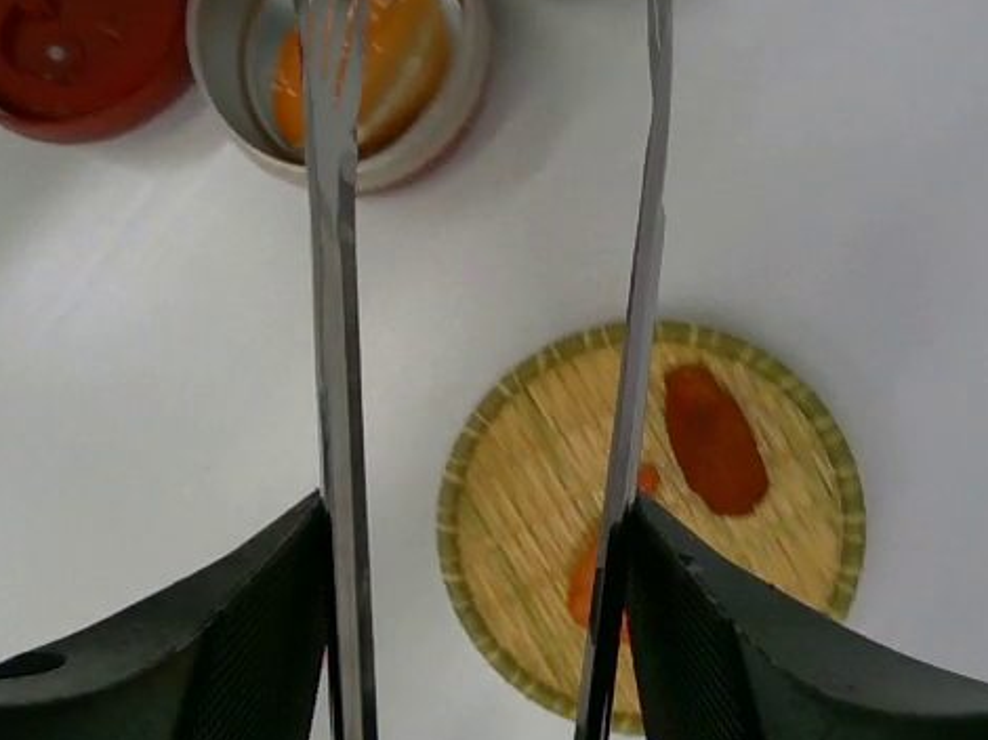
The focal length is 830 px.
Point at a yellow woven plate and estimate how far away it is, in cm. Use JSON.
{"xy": [522, 492], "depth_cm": 35.7}
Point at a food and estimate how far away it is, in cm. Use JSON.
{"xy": [713, 440], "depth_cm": 33.7}
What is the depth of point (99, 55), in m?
0.347
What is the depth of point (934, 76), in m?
0.339
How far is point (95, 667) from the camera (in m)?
0.071
